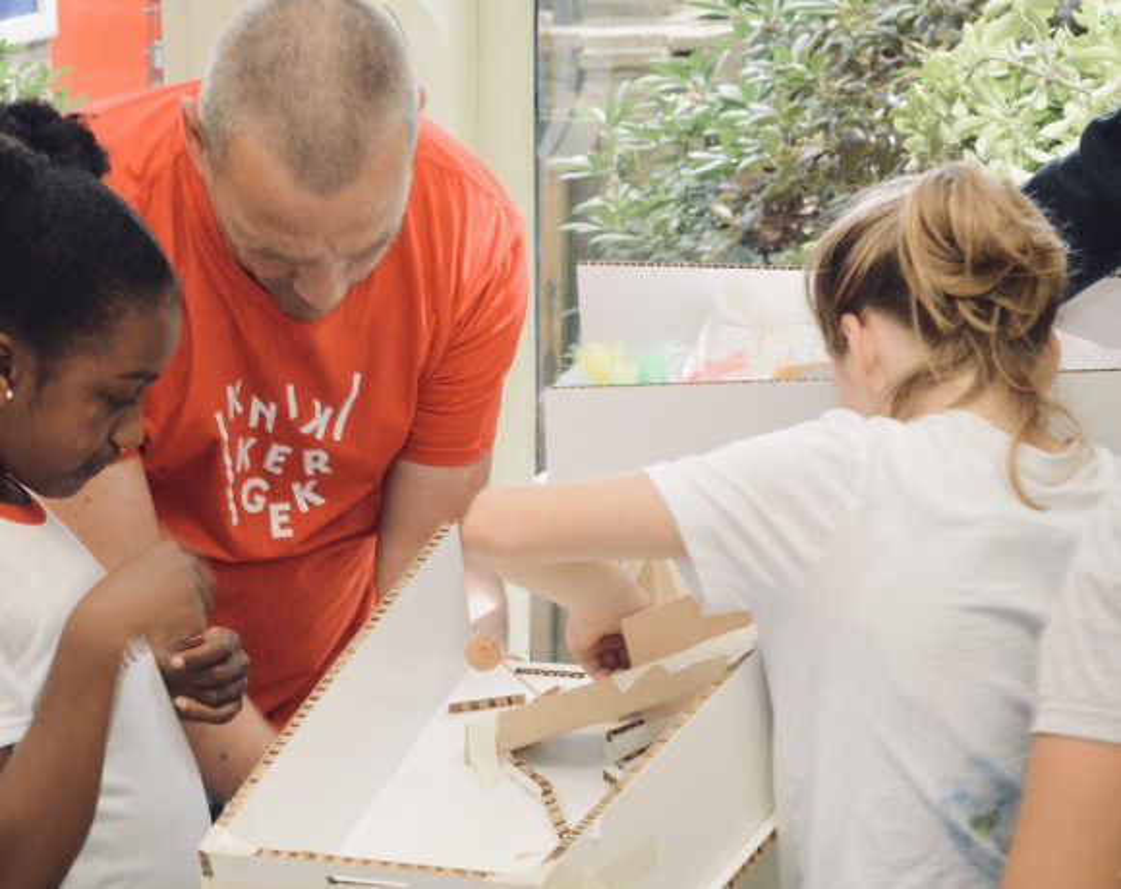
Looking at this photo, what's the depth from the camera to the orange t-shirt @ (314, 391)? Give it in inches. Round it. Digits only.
84
